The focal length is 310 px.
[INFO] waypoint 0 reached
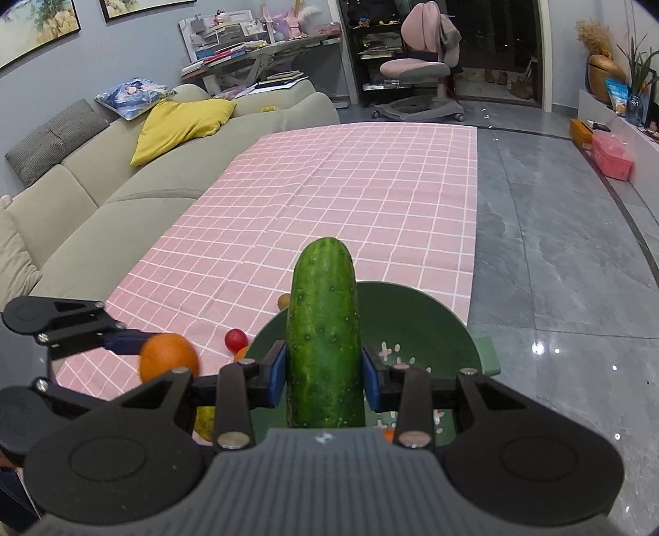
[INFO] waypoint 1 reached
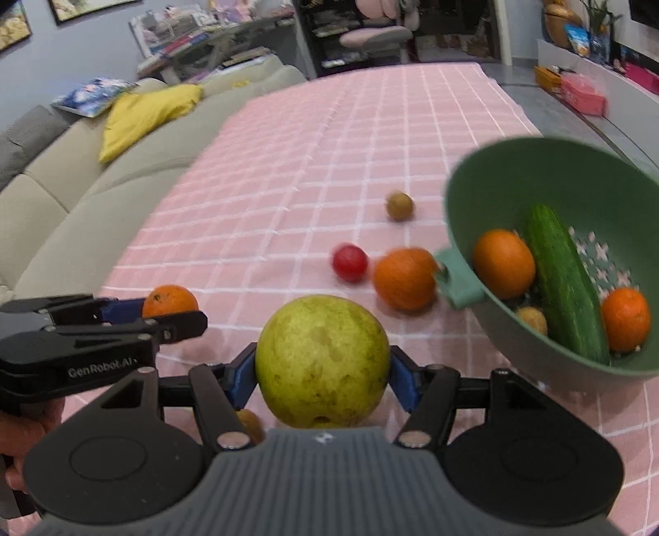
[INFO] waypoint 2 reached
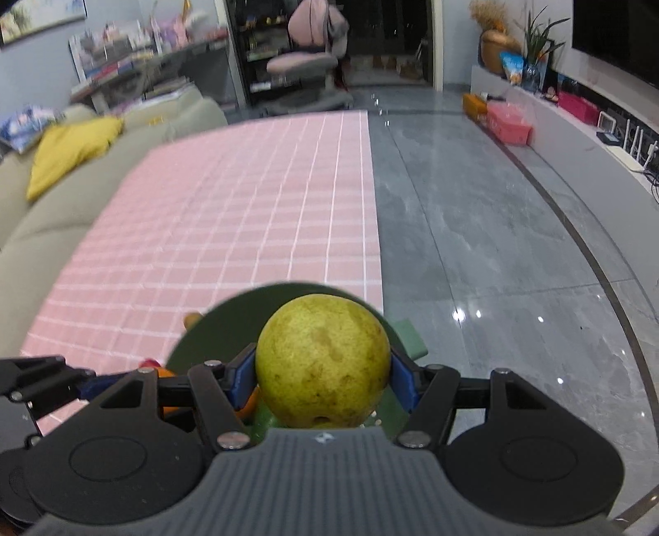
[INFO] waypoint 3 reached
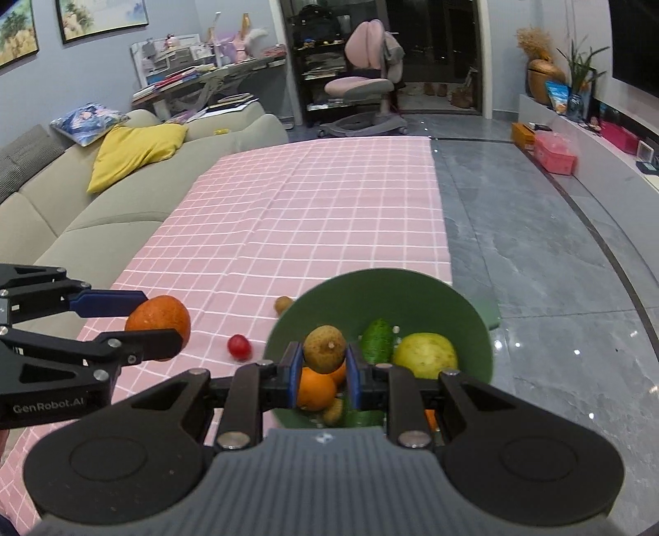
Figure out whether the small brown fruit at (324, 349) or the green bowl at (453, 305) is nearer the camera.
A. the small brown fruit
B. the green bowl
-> A
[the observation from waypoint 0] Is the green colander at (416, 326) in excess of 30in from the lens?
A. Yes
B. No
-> B
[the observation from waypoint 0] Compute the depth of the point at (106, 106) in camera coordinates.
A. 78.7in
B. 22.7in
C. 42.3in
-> C
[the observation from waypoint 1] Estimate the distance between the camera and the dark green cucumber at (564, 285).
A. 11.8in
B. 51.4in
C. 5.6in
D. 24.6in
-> C
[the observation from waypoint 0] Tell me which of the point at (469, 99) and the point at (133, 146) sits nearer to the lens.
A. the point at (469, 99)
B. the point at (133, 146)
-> B
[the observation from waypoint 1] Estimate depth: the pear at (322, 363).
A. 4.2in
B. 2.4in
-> A
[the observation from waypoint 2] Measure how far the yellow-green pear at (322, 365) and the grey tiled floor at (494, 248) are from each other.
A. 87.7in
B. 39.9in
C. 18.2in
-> B
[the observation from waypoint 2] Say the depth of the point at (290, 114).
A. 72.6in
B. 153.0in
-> A
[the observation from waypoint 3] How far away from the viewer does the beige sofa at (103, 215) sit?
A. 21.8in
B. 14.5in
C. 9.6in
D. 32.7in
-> D
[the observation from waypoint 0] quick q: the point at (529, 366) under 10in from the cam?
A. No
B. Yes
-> A
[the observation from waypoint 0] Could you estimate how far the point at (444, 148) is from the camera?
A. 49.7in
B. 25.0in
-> B
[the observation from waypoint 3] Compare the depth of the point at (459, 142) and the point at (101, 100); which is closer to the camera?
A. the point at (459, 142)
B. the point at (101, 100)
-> B
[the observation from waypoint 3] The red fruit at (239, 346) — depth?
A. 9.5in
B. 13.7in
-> B
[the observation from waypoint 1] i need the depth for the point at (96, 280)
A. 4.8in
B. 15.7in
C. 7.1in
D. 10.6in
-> B
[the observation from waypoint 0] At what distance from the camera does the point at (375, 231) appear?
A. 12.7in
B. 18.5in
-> B
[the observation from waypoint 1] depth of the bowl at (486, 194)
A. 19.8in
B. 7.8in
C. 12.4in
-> B
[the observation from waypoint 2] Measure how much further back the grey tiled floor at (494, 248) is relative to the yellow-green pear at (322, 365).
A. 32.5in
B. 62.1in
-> A
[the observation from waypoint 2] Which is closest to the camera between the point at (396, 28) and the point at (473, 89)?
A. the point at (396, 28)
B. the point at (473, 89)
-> B
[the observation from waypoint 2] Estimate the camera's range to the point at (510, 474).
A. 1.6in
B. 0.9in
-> A
